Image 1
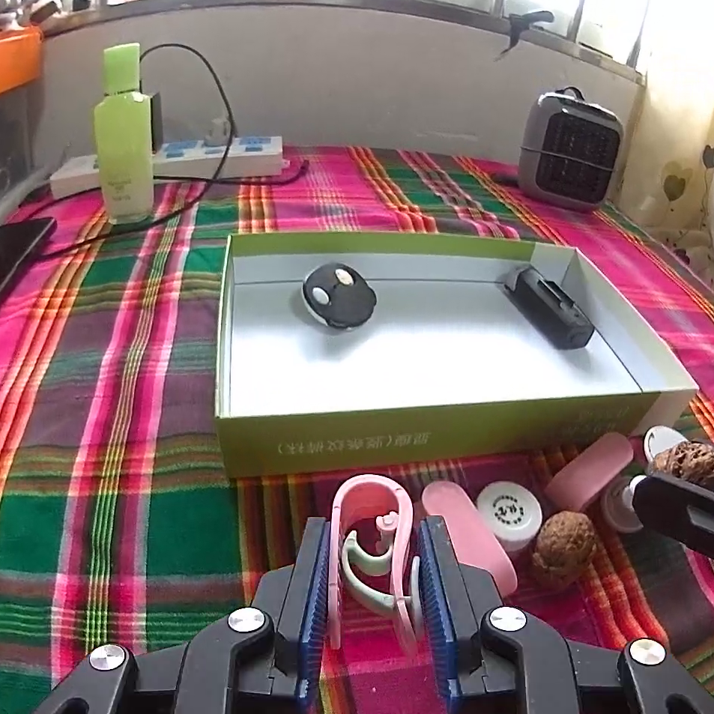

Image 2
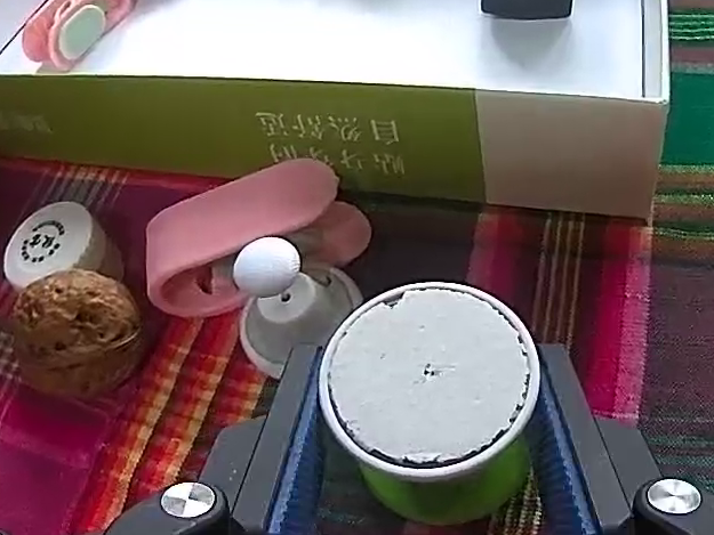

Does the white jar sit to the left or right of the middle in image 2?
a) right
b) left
b)

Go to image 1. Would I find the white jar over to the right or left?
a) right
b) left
a)

